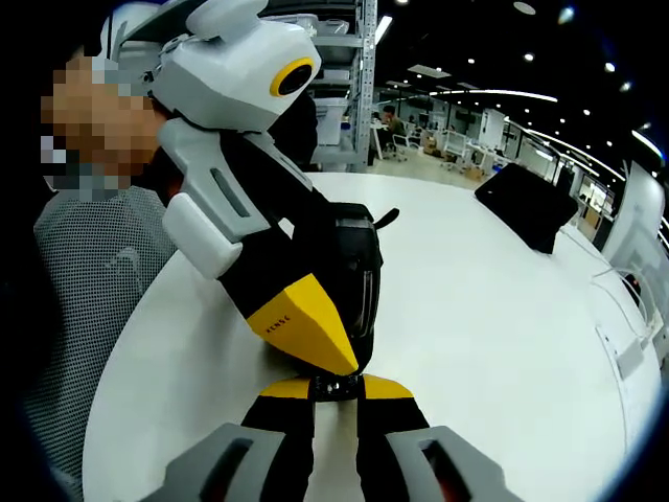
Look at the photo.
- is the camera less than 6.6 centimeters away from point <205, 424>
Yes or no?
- No
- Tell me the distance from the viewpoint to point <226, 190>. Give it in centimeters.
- ~7.9 centimeters
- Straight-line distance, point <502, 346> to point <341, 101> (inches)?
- ~40.9 inches
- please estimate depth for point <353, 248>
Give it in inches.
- ~3.8 inches
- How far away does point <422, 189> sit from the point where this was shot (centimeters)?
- ~41.0 centimeters
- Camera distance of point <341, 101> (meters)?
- ~0.788 meters
